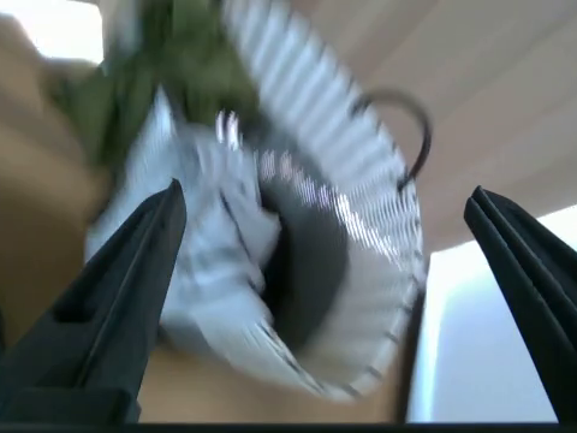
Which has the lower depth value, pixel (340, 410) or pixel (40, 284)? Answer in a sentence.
Of pixel (340, 410) and pixel (40, 284), the camera is closer to pixel (40, 284).
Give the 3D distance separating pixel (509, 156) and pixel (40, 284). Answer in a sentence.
Pixel (509, 156) and pixel (40, 284) are 89.7 cm apart.
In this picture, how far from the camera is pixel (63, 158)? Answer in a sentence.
In this image, the depth of pixel (63, 158) is roughly 74.6 cm.
